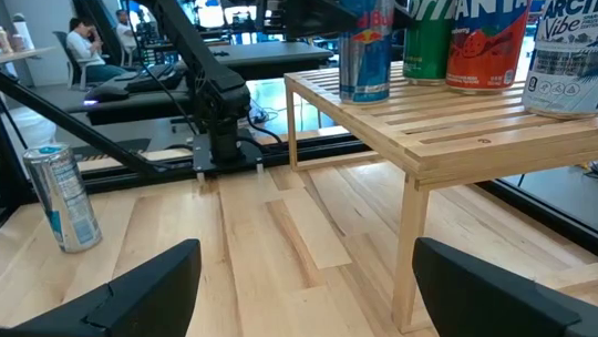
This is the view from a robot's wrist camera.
Splitting the image with a vertical line between the slim Red Bull can at (364, 42) and the silver can at (50, 163), is the slim Red Bull can at (364, 42) in the left or right part? Right
From the viewpoint of someone facing the lens, which side is the green can at (429, 55) on when compared to the silver can at (50, 163), left or right? Left
Treating the image as a 2D array with row 0 at the bottom, is the silver can at (50, 163) in a lower-numbered row than the slim Red Bull can at (364, 42)? Yes
